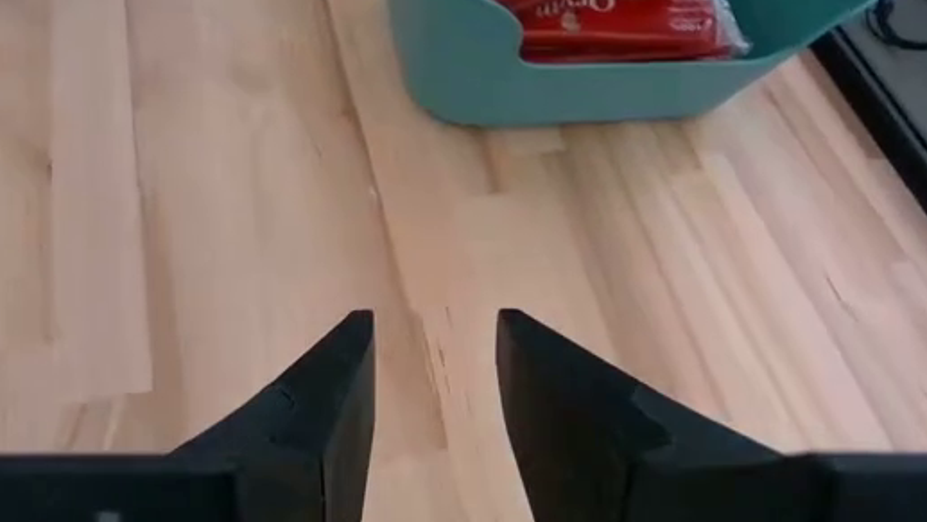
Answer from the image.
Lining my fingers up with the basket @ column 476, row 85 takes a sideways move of 41 mm right.
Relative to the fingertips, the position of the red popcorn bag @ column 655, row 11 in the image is higher.
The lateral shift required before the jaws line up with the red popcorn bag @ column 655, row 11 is 141 mm right.
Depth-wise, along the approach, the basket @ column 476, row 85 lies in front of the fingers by 250 mm.
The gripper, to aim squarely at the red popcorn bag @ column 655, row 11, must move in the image up.
